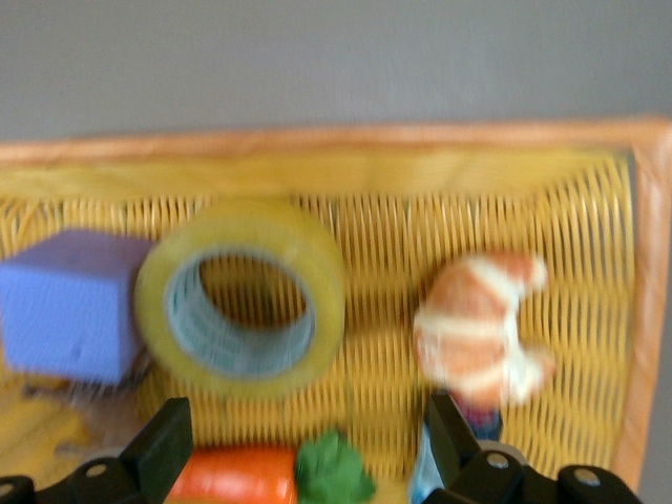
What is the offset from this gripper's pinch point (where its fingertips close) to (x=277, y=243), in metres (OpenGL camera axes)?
(-0.020, 0.065, -0.040)

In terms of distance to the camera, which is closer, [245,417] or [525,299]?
[525,299]

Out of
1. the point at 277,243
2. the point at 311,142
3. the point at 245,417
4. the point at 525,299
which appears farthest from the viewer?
the point at 245,417

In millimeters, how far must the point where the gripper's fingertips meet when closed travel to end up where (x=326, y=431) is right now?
144

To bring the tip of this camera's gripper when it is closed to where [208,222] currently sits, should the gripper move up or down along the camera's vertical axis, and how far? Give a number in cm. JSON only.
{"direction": "up", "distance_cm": 7.5}

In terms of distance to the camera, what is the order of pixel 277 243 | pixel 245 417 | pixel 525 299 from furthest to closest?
pixel 245 417 > pixel 525 299 > pixel 277 243

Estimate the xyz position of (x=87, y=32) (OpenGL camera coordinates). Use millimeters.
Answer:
(-145, 128, -232)

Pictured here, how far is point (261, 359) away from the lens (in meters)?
0.246

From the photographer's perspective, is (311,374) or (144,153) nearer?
(144,153)

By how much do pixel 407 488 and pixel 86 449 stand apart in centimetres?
22.8

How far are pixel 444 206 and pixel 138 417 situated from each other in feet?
0.834

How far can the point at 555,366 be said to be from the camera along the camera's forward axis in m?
0.251

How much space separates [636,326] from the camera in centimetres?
20.3

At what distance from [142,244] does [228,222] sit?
0.083 metres

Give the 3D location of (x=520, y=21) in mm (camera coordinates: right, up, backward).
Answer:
(101, 129, -224)

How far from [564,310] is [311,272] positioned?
151 mm

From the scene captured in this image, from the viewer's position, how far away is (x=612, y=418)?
222mm

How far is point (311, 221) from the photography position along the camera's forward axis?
240 mm

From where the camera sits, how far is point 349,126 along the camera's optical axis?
24.2cm

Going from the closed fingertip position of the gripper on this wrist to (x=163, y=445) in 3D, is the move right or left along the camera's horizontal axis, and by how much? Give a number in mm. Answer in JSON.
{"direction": "left", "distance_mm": 43}

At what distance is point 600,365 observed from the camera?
0.226 m

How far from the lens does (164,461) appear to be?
0.125 m

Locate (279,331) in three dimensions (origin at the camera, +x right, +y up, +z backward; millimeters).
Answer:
(-39, -51, -269)

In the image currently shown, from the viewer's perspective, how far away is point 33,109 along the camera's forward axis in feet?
0.799

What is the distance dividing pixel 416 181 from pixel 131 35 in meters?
0.183

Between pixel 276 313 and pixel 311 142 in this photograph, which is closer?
pixel 311 142

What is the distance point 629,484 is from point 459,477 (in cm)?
18.9
